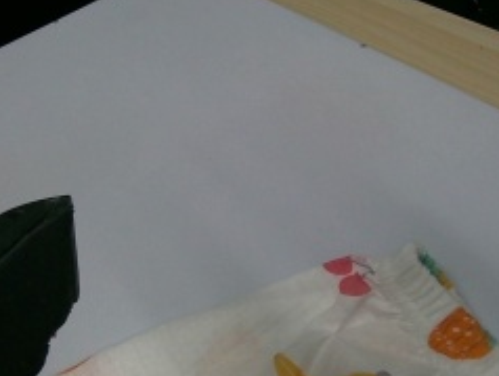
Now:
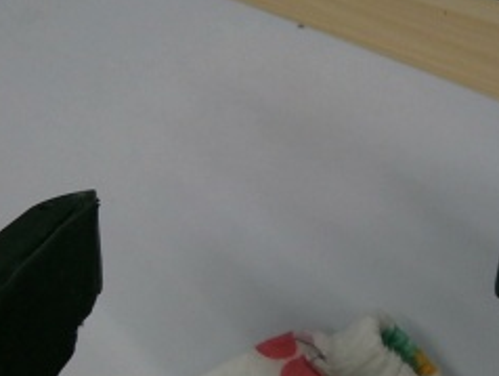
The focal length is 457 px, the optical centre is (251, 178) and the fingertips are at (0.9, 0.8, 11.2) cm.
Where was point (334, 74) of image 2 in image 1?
[389, 86]
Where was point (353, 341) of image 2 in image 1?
[397, 257]
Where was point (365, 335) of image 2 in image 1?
[407, 253]
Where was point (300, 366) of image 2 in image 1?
[354, 279]
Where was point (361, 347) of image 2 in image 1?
[404, 261]
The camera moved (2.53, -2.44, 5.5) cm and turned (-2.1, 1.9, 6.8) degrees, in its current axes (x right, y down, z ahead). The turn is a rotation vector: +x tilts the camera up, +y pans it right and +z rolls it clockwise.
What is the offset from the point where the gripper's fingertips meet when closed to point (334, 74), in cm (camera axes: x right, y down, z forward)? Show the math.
In image 1: (389, 86)
Lens distortion: small
Without the rotation = (389, 86) rotated by (2.1, -1.9, -6.8) degrees = (361, 55)
Parallax in x = 361 - 334 = 27 px
Pixels from centre = 361 - 251 = 110 px
Depth = (focal length × move right - pixels from centre × move ahead) / parallax = (457 × 2.53 - 110 × 5.5) / 27 = (1156.21 - 605) / 27 = 551.21 / 27 = 20.4 cm
Right of the camera = (x - centre x) × depth / focal length = (334 - 251) × 20.4 / 457 = 3.7 cm
Down from the camera = (y - centre y) × depth / focal length = (74 - 178) × 20.4 / 457 = -4.6 cm
Offset = (right, down, depth) - fingertips = (3.7, -4.6, 20.4) - (0.9, 0.8, 11.2) = (2.8, -5.4, 9.2) cm
Between the fingers? no
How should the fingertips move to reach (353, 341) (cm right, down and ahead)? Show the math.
In image 1: (397, 257)
Lens distortion: small
Without the rotation = (397, 257) rotated by (2.1, -1.9, -6.8) degrees = (387, 223)
Parallax in y = 223 - 341 = -118 px
Pixels from centre = 223 - 178 = 45 px
Depth = (focal length × move down - pixels from centre × move ahead) / parallax = (457 × (-2.44) - 45 × 5.5) / (-118) = (-1115.08 - 247.5) / (-118) = -1362.58 / (-118) = 11.5 cm
Right of the camera = (x - centre x) × depth / focal length = (353 - 251) × 11.5 / 457 = 2.6 cm
Down from the camera = (y - centre y) × depth / focal length = (341 - 178) × 11.5 / 457 = 4.1 cm
Offset = (right, down, depth) - fingertips = (2.6, 4.1, 11.5) - (0.9, 0.8, 11.2) = (1.7, 3.3, 0.3) cm
Between the fingers? no
